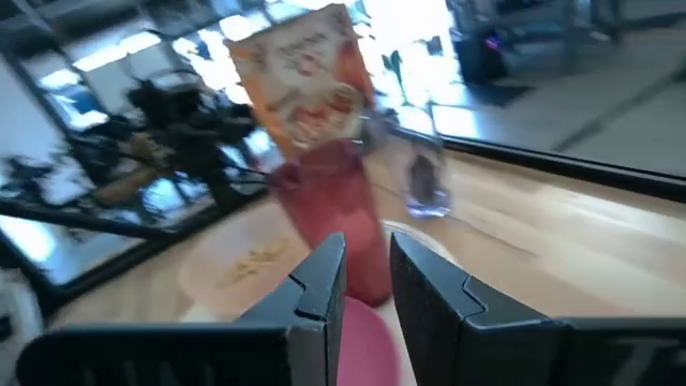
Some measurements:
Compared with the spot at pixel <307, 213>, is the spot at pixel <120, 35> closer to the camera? nope
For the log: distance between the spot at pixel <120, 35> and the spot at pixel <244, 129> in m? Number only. 3.41
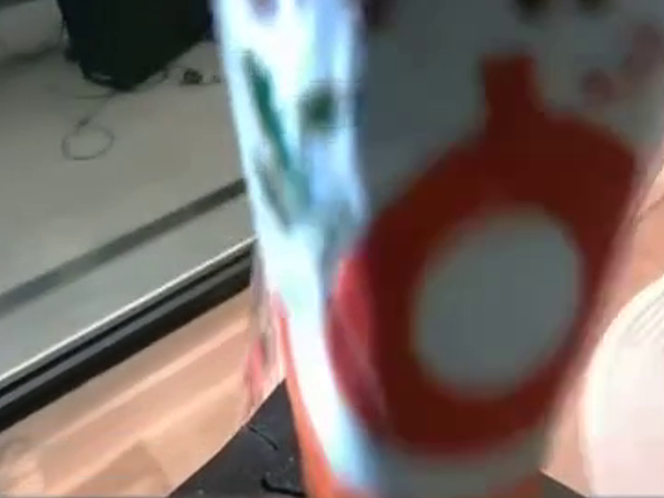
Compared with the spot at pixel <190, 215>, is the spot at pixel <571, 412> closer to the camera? yep
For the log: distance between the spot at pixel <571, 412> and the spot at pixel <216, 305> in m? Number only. 0.23
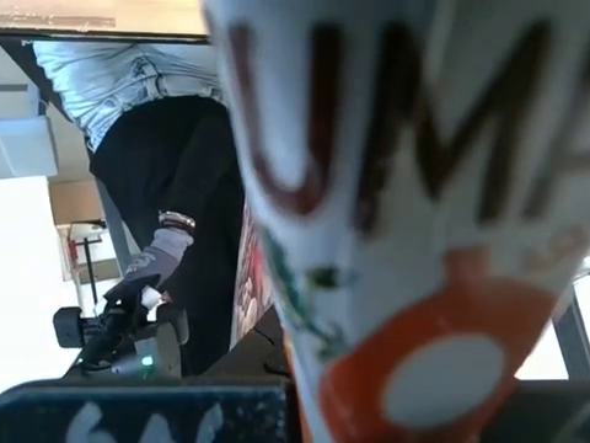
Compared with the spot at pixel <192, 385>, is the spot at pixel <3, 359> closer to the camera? nope
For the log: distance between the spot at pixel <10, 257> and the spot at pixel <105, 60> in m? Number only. 1.76
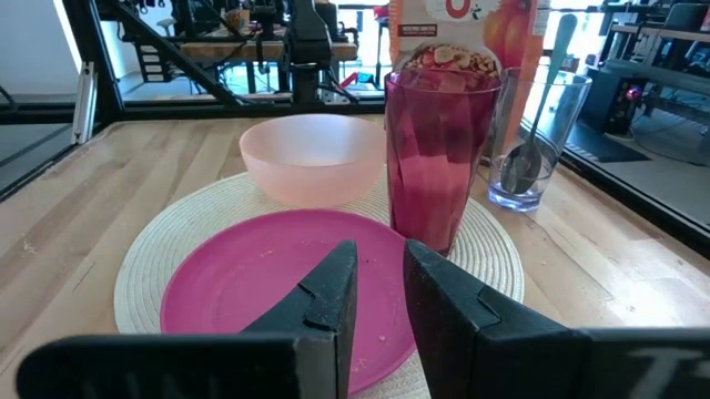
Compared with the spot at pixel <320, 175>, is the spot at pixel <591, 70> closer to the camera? nope
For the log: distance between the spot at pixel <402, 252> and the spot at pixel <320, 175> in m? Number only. 0.11
